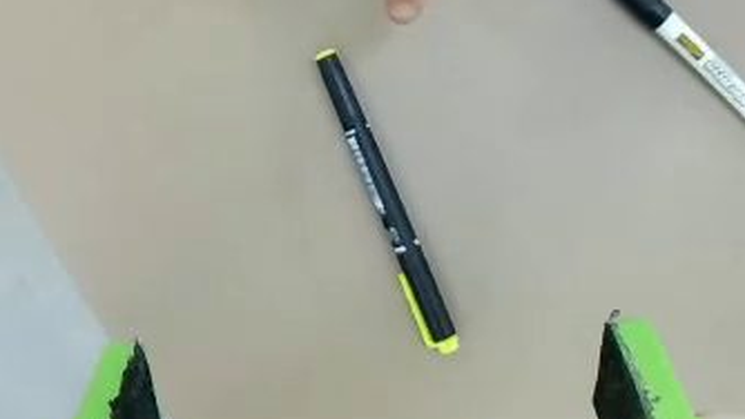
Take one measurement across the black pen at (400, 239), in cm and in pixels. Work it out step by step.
Actual size ≈ 13.5 cm
Opposite edges: (323, 50), (447, 353)
Size in the image = √((447 − 323)² + (353 − 50)²) = 327 px
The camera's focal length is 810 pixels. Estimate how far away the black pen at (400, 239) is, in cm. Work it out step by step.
Depth = focal length × actual size ÷ size in the image = 810 × 13.5 ÷ 327 = 33.4 cm
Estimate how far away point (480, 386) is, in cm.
32.7
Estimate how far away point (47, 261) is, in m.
1.190
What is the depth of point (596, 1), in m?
0.337
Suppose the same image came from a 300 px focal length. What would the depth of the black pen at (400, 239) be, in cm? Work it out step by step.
Depth = focal length × actual size ÷ size in the image = 300 × 13.5 ÷ 327 = 12.4 cm
